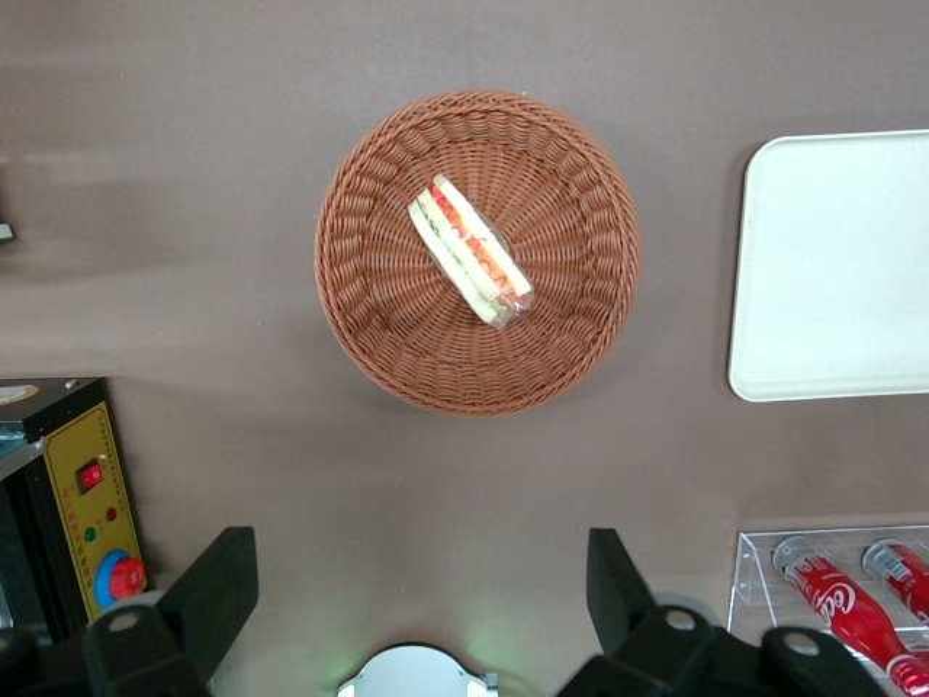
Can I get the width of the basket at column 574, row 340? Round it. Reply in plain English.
Probably around 29 centimeters.

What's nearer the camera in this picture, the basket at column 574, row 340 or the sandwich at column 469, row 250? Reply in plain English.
The nearer one is the sandwich.

